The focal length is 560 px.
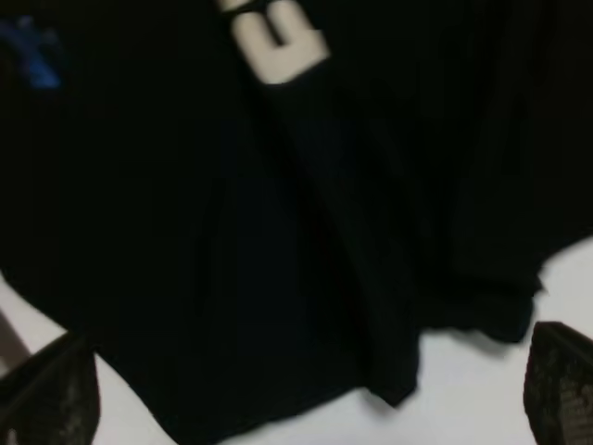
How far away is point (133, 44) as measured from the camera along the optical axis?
11.41 inches

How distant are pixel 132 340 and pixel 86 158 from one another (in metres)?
0.099

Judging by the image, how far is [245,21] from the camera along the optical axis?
29.7 cm

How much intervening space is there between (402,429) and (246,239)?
14.1cm

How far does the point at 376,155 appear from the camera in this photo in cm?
31.0

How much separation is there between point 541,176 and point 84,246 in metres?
0.250

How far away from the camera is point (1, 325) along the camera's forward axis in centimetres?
30.0

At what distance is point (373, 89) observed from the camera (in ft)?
1.008

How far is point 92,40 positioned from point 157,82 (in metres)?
0.038

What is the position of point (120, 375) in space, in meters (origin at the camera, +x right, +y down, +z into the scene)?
(-0.094, 0.081, 0.303)

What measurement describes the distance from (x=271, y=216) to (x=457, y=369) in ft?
0.455

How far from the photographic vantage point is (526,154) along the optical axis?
1.030ft

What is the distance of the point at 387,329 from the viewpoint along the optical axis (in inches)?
12.09

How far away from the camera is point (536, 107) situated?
315 millimetres

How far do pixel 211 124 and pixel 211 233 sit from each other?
58mm

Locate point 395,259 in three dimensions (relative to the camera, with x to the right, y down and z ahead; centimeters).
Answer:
(5.4, 2.0, 31.3)

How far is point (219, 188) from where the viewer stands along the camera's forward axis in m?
0.302

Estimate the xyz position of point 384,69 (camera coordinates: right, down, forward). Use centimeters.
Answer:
(4.6, -8.3, 30.5)
